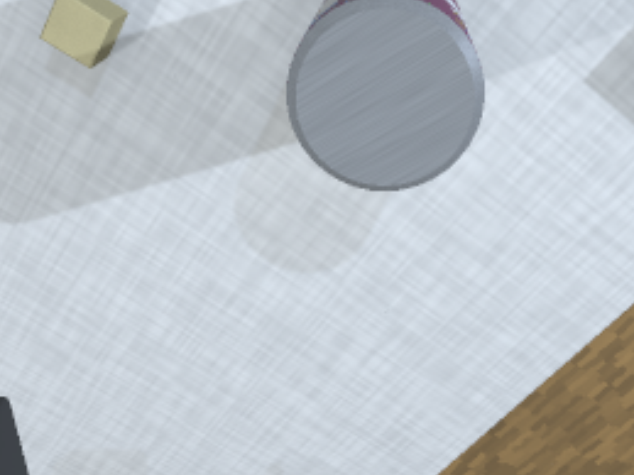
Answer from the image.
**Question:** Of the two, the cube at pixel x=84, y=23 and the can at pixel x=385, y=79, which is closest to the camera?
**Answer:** The can.

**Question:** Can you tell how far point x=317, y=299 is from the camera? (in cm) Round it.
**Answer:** 44cm.

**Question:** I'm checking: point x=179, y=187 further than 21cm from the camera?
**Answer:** Yep.

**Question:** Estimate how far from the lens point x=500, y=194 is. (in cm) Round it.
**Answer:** 40cm.

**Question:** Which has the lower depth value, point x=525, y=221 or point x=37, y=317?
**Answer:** Point x=525, y=221.

